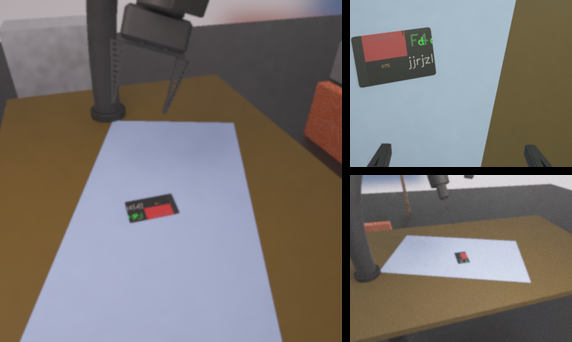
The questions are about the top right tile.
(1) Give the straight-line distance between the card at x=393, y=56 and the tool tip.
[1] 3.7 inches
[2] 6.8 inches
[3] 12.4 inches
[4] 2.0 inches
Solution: [2]
